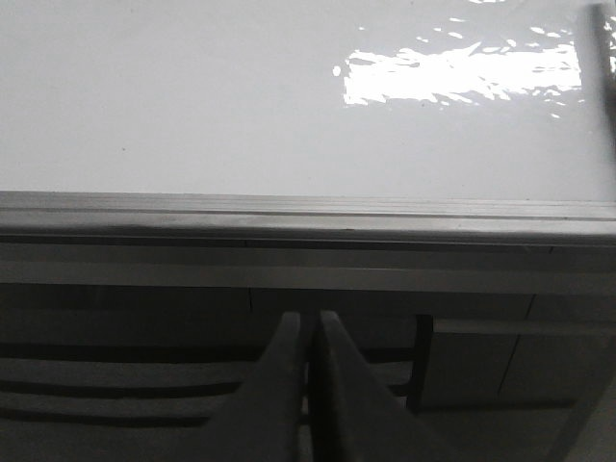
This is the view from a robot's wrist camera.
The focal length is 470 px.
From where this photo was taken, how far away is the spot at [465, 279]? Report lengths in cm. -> 27.0 centimetres.
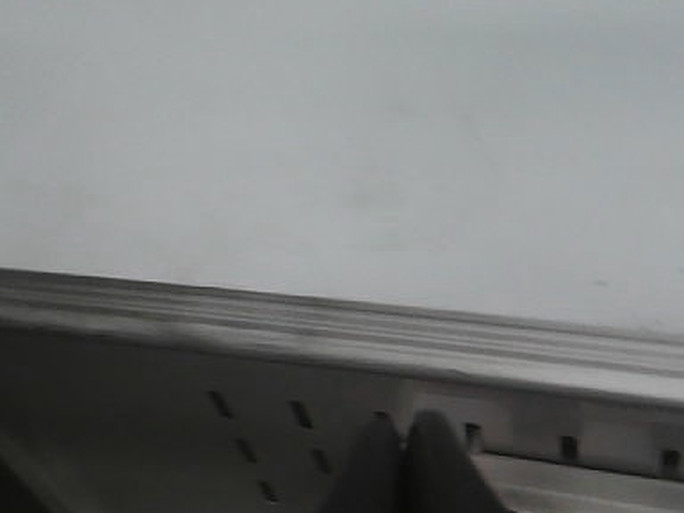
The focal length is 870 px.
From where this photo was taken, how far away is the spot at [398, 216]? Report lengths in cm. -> 25.7 centimetres.
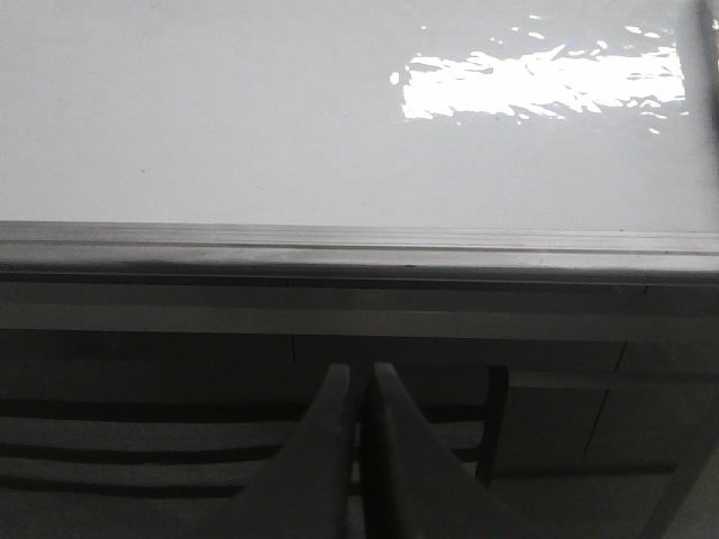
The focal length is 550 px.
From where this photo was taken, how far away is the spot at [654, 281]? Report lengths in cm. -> 23.5 centimetres.
